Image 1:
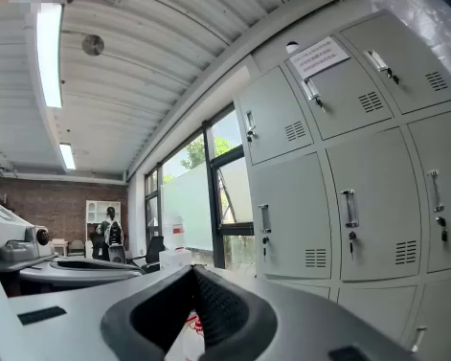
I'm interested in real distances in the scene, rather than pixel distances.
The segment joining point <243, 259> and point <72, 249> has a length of 446 centimeters.
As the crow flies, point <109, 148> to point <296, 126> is 347 centimeters.
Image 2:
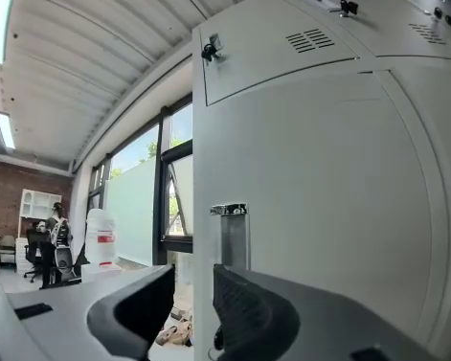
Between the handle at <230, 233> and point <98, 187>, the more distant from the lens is point <98, 187>.
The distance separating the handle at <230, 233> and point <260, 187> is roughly 6 centimeters.
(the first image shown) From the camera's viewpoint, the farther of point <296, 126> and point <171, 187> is point <171, 187>.
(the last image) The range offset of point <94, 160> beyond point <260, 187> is 214 centimeters.
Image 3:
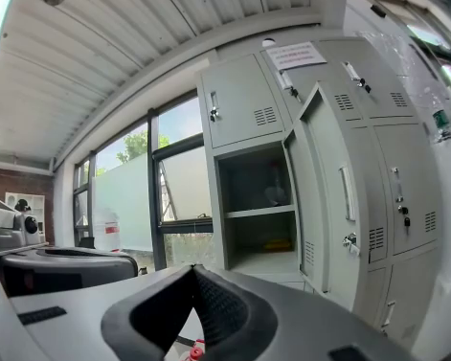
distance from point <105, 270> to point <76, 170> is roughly 395 centimeters
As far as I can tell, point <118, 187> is 175 centimeters from the camera.
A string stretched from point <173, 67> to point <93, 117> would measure 148 centimeters.
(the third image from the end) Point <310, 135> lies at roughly 49 centimeters from the camera.
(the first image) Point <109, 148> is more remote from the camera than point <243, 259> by 96 centimeters.
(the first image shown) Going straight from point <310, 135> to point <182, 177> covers 222 centimeters.
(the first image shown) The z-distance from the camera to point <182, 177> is 244 centimeters.
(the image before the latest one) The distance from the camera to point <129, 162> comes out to 181 centimeters.
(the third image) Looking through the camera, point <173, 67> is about 130 centimeters away.
